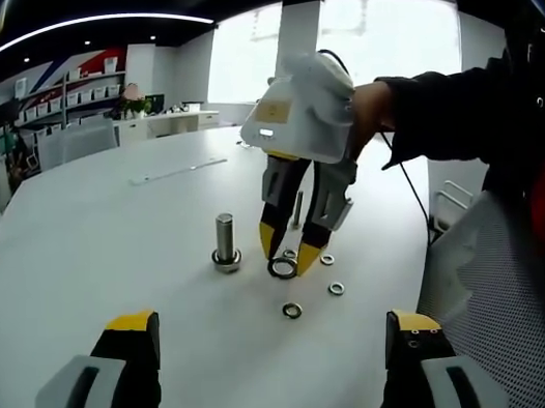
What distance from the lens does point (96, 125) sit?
0.761m

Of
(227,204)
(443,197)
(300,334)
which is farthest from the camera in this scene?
(443,197)

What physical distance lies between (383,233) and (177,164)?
0.556 meters

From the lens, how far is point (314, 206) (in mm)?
197

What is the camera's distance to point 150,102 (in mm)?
2759

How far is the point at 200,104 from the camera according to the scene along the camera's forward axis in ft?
11.312

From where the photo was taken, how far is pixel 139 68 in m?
3.526

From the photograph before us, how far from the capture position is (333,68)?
0.355ft

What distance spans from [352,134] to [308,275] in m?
0.167

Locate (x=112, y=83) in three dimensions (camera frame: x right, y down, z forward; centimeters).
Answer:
(-325.5, -259.5, 311.5)

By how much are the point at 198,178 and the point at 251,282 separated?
1.132 feet

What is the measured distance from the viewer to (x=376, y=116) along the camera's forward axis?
0.183 m

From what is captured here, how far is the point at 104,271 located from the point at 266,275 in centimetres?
20.8

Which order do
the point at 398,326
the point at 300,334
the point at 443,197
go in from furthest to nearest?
the point at 443,197 > the point at 300,334 > the point at 398,326

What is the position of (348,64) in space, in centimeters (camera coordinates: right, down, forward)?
(89.0, -163.8, 207.1)

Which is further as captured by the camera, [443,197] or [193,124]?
[193,124]

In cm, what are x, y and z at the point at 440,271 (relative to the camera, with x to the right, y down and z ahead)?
(25.5, 9.6, 24.6)

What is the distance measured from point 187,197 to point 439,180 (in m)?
2.263

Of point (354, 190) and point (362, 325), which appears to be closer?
point (362, 325)

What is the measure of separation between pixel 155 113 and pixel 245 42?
1853mm

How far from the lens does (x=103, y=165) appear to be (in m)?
0.585

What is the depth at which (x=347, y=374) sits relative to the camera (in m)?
0.137

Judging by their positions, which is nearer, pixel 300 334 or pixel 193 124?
pixel 300 334
